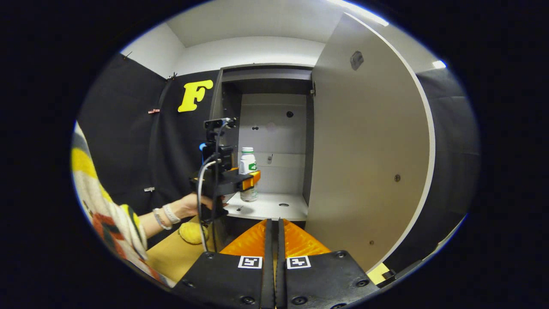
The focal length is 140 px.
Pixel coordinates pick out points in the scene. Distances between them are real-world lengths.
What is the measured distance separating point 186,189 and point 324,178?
2.968 feet

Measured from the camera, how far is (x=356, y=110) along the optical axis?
0.159m

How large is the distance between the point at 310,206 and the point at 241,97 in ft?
2.237

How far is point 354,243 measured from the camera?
0.432 feet

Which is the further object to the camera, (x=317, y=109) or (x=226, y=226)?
(x=226, y=226)

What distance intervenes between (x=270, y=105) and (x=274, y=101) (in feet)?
0.109

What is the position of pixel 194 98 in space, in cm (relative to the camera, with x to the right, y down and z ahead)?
(-60.2, -50.1, 79.7)

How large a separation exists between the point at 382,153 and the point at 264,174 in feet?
1.943

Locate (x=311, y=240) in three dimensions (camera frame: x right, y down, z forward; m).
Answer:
(0.029, 0.074, 0.088)

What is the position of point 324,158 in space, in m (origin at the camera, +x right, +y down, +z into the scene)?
(0.112, 0.002, 0.297)

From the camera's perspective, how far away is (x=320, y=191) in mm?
314

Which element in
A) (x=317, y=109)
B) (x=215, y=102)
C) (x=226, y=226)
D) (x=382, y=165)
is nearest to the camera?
(x=382, y=165)

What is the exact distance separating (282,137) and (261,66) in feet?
1.294

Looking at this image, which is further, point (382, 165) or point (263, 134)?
point (263, 134)

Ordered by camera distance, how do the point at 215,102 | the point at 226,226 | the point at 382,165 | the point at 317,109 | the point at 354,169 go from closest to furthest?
1. the point at 382,165
2. the point at 354,169
3. the point at 317,109
4. the point at 215,102
5. the point at 226,226

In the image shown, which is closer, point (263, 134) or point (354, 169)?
point (354, 169)

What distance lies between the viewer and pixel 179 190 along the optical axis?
0.793 m

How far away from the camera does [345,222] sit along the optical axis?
0.568ft

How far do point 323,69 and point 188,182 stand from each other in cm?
99.3

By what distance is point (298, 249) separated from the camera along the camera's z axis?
0.075 meters

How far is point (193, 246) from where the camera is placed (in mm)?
470

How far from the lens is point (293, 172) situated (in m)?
0.668

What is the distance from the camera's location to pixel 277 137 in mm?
674
